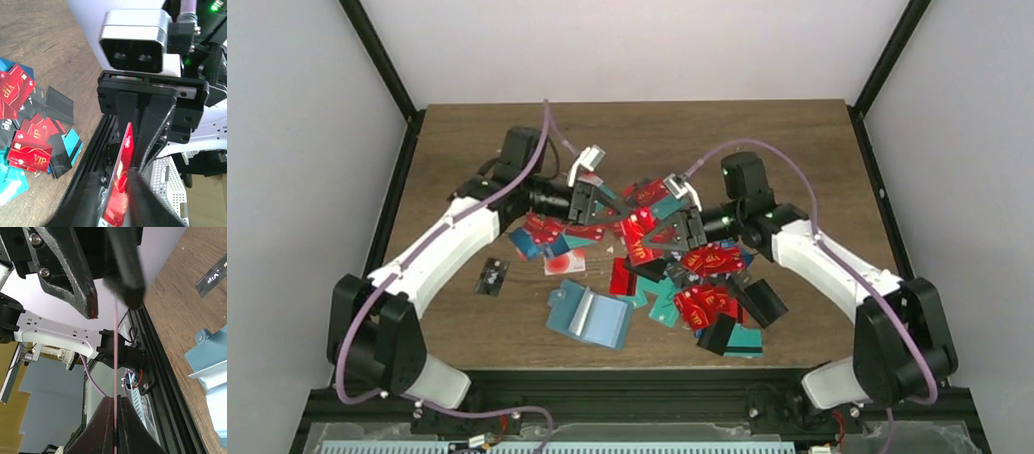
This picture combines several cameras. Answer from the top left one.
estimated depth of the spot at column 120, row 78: 175 mm
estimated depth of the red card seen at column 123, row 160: 109 mm
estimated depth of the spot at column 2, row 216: 273 mm
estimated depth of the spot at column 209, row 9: 166 mm
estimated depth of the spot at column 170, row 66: 166 mm
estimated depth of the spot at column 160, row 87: 161 mm
